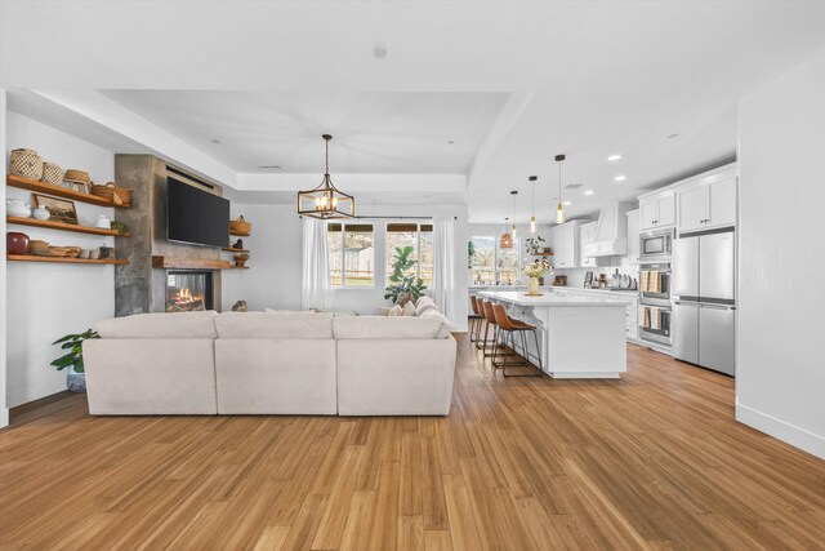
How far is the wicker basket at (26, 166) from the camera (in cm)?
295.1
